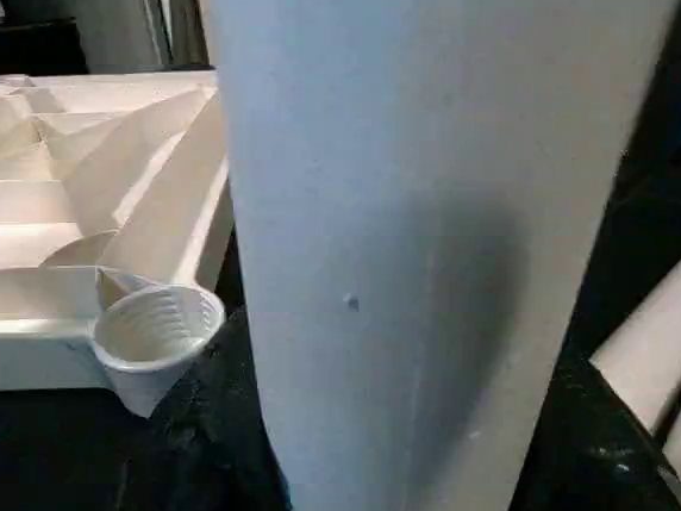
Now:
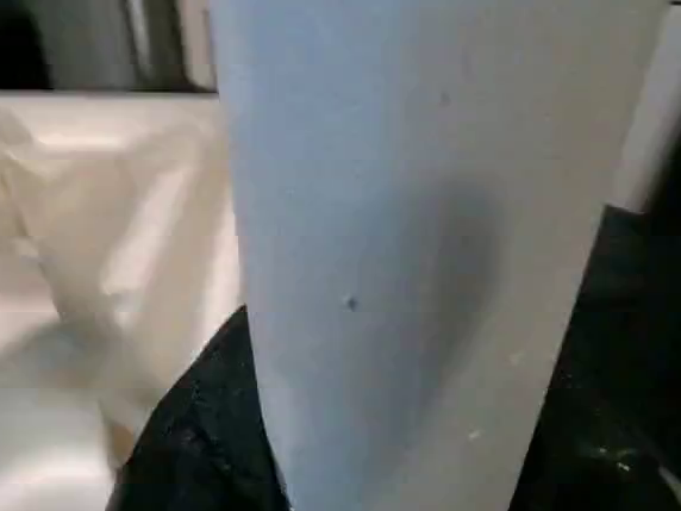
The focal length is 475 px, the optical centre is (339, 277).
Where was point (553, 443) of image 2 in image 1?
on the gripper
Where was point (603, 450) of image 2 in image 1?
on the gripper
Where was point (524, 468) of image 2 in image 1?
on the gripper
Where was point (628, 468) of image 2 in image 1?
on the gripper
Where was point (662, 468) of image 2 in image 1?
on the gripper
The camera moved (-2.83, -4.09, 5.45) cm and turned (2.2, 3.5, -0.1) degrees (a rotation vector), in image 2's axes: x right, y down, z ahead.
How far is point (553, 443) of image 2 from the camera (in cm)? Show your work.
Same point in image 1: it moves with the camera, so can't triangulate
Depth by eye ≈ 6.8 cm
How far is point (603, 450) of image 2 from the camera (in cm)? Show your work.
Same point in image 1: it moves with the camera, so can't triangulate
Depth by eye ≈ 6.4 cm
